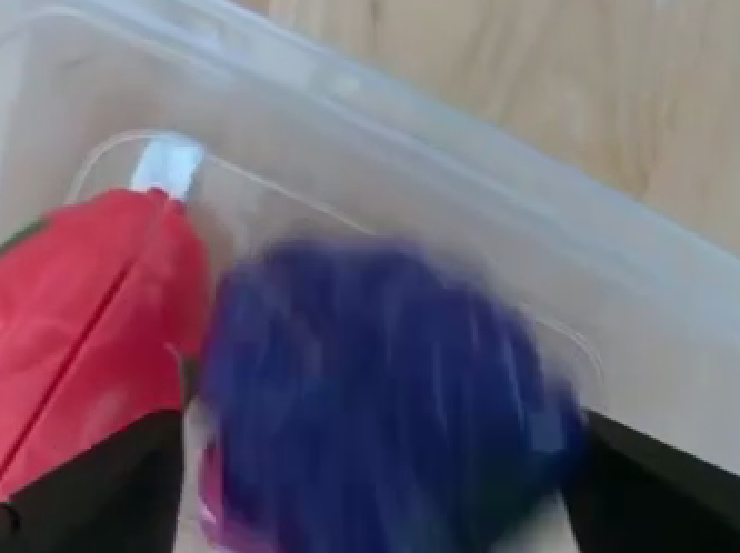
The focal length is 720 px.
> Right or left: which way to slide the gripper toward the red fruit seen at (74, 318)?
left
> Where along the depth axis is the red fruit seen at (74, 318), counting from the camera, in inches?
4.7 in
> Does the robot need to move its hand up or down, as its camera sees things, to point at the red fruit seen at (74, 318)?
up
